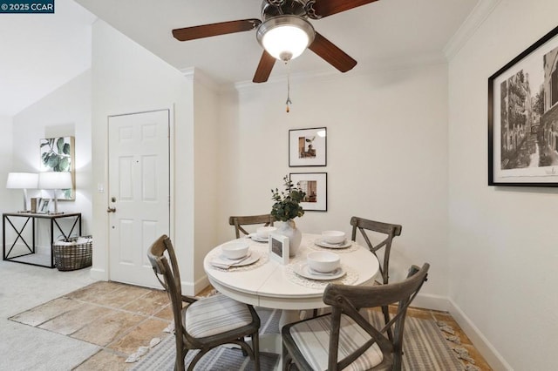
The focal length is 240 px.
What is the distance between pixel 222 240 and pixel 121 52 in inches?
103

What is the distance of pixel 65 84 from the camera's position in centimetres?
388

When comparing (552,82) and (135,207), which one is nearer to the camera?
(552,82)

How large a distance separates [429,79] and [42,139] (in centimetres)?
566

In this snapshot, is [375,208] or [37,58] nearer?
[375,208]

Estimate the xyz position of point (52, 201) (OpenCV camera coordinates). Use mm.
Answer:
(-3675, 262, 3898)

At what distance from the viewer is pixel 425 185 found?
235cm

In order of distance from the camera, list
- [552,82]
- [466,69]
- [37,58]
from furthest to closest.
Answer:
[37,58] > [466,69] > [552,82]

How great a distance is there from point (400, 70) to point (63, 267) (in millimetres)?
4860

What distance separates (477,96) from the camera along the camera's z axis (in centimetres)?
181

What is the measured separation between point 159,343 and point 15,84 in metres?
4.43

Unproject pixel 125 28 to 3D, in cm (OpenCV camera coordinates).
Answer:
(-118, -121, 184)

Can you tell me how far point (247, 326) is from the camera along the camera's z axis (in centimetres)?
135

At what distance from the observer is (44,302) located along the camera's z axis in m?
2.47

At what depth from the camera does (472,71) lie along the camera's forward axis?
6.16ft

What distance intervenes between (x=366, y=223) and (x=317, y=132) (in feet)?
3.68

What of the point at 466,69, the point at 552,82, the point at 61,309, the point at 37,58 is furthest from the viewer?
the point at 37,58

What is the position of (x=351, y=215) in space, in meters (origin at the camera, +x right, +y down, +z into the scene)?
(0.78, 0.32, 2.56)

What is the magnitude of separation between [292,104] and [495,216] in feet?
6.73

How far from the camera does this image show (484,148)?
1729 millimetres

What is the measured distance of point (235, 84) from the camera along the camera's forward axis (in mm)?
2936

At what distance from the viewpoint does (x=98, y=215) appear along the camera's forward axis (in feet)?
9.93

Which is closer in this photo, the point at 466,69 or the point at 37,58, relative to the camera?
the point at 466,69
